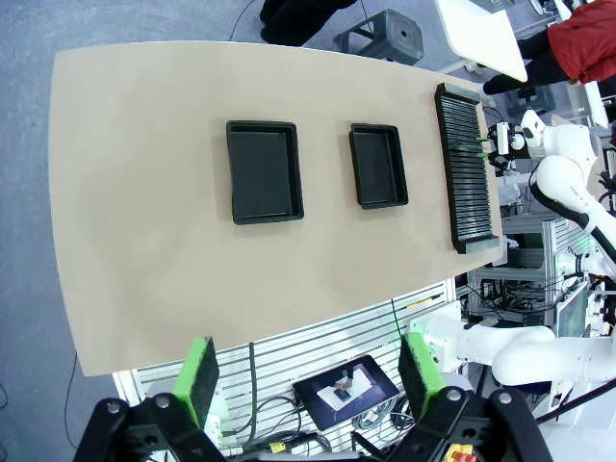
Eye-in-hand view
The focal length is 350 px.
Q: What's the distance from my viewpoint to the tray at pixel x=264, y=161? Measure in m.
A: 0.653 metres
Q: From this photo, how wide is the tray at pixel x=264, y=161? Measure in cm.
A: 13.0 centimetres
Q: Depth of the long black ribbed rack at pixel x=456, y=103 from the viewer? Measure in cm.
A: 90.8 centimetres
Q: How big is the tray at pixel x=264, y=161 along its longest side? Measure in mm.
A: 189 millimetres
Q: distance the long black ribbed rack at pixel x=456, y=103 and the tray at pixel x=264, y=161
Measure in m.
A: 0.631 metres
